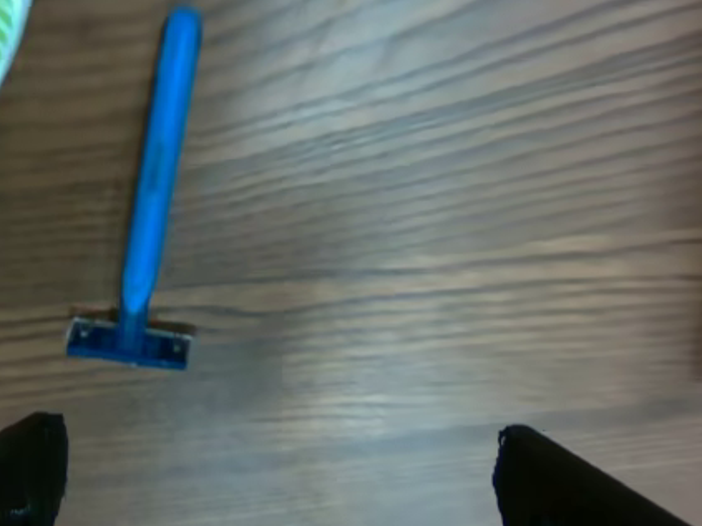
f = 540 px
Counting pixel columns from the left edge, does the blue plastic handle come after the middle column?
no
From the middle of the image, which direction, right or left, should a sideways sweep go so that it meets the blue plastic handle on its way to the border?
left
